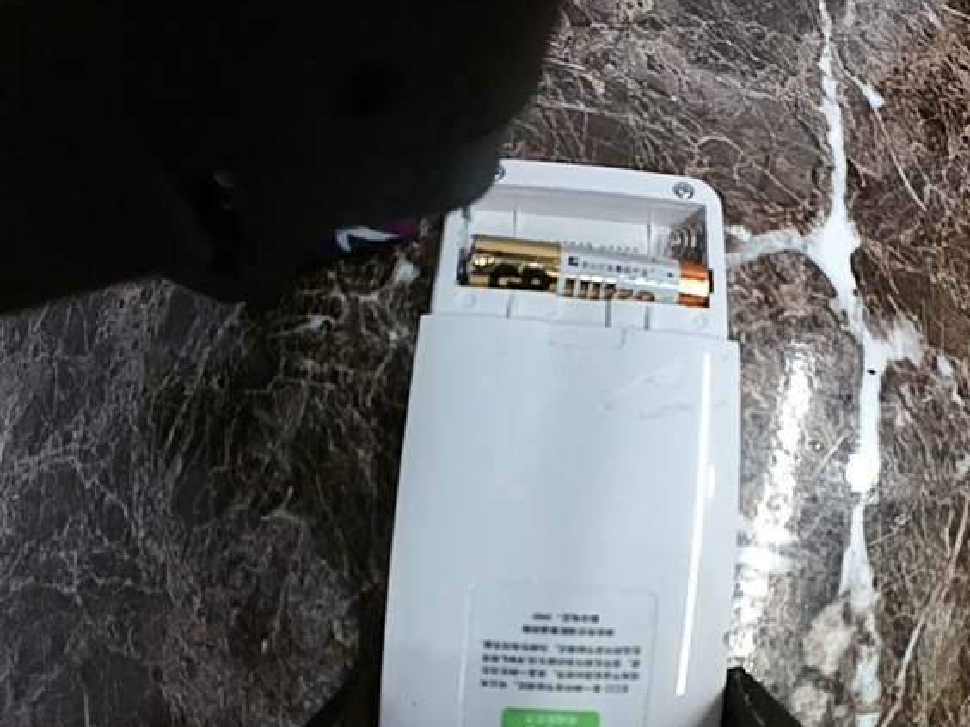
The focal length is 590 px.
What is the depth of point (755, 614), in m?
0.101
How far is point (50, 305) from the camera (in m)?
0.114
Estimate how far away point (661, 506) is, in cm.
8.7
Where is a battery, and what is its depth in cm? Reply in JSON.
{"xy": [575, 270], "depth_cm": 10.0}
